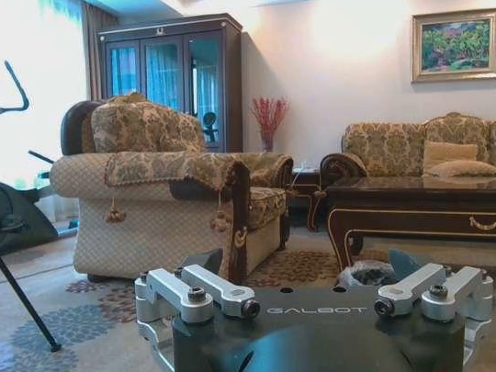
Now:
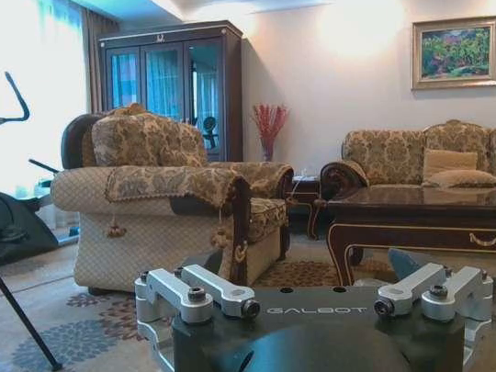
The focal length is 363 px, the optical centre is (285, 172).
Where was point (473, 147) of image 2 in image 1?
[473, 139]
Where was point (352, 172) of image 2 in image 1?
[352, 163]
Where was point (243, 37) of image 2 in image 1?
[243, 30]
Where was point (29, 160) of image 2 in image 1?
[29, 151]
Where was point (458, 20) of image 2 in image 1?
[458, 13]
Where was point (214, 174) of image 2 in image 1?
[213, 158]
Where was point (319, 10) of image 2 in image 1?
[319, 3]
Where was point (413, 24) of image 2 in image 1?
[413, 17]
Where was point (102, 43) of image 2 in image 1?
[102, 37]
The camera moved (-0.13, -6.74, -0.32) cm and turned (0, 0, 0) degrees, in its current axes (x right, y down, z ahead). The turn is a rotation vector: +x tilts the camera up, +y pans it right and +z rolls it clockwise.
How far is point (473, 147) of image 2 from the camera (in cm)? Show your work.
Match in image 1: (473, 139)
Lens distortion: small
With the camera's turn undone = (473, 139) rotated by (0, 0, 0) degrees = (473, 139)
Disparity in y = 139 - 147 = -8 px, too small to triangulate
Depth ≈ 312.7 cm
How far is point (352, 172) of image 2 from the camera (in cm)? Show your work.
Match in image 1: (352, 163)
Lens distortion: small
With the camera's turn undone = (352, 163) rotated by (0, 0, 0) degrees = (352, 163)
Disparity in y = 163 - 172 = -9 px, too small to triangulate
Depth ≈ 283.1 cm
